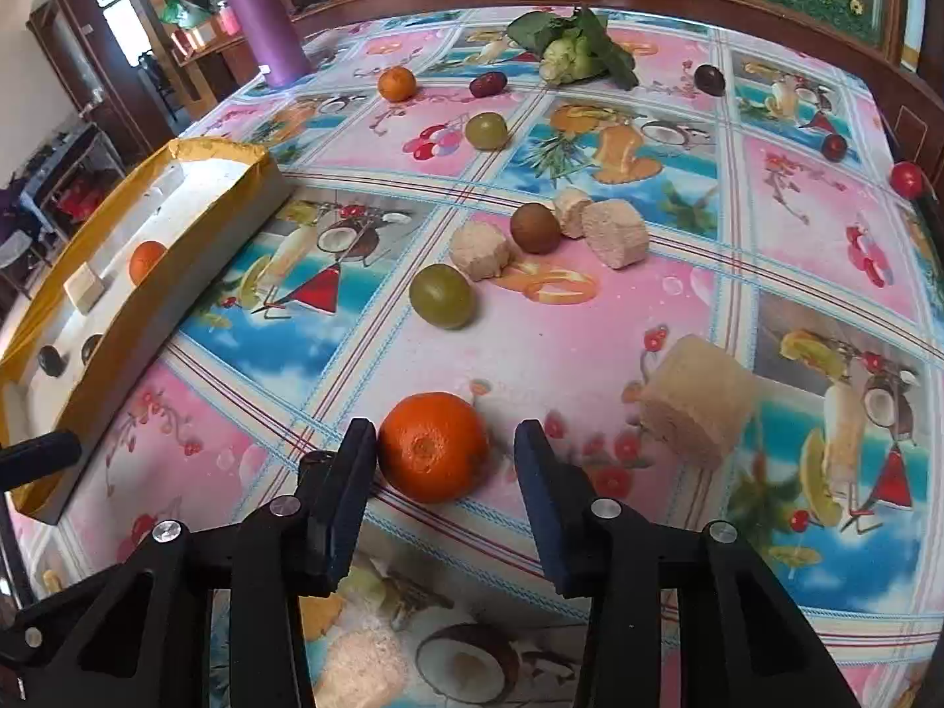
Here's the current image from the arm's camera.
**Suppose the orange at (430, 439) and the tall purple bottle at (258, 14) swapped positions. From the camera's view, which side of the tall purple bottle at (258, 14) would the orange at (430, 439) sit on, right or left?**
Left

**After a 90-degree counterclockwise rotation of the image, is the green fruit at (442, 296) positioned below or above the tall purple bottle at (258, 14)?**
Above

**Is the claim 'the tall purple bottle at (258, 14) is nearer the camera than the orange at (430, 439)' true?**
No

**If the picture were mirrored top-to-bottom, would the tall purple bottle at (258, 14) then sit nearer the bottom edge than the green fruit at (442, 296)?**
Yes

